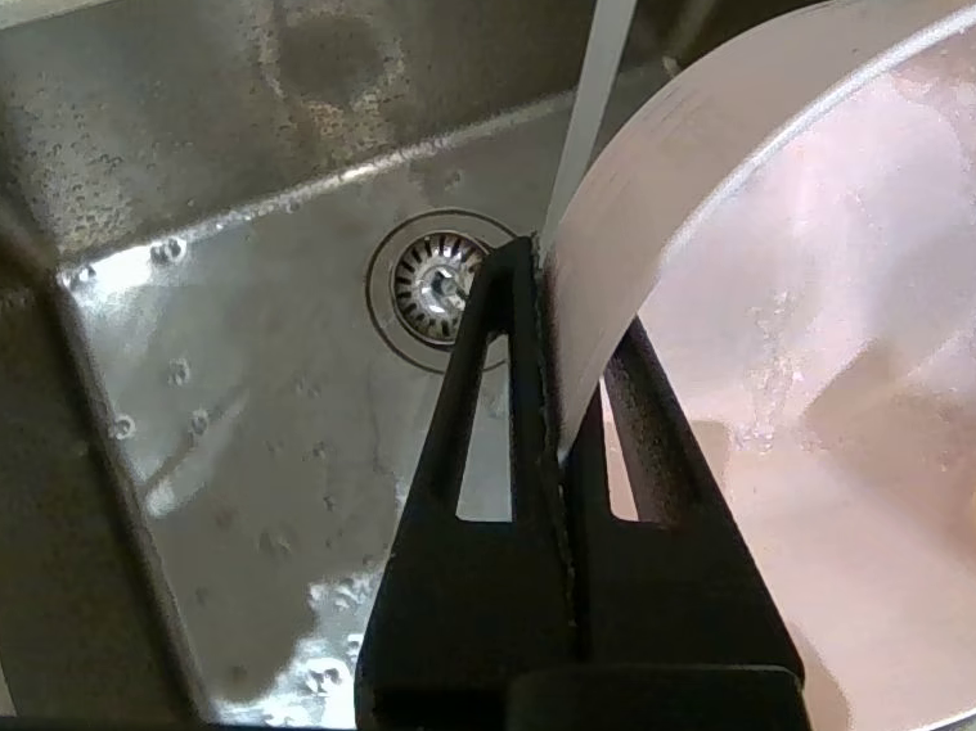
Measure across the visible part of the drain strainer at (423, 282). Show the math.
Actual size ≈ 10.6 cm
Edges: (391, 346), (460, 212)
Apparent size = √((460 − 391)² + (346 − 212)²) = 151 px
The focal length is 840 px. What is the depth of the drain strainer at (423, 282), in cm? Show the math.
Distance = focal length × actual size / apparent size = 840 × 10.6 / 151 = 59.0 cm
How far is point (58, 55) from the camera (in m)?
0.381
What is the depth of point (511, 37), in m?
0.530
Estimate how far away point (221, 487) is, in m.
0.507
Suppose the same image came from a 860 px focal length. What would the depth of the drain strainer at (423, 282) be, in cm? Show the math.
Distance = focal length × actual size / apparent size = 860 × 10.6 / 151 = 60.4 cm
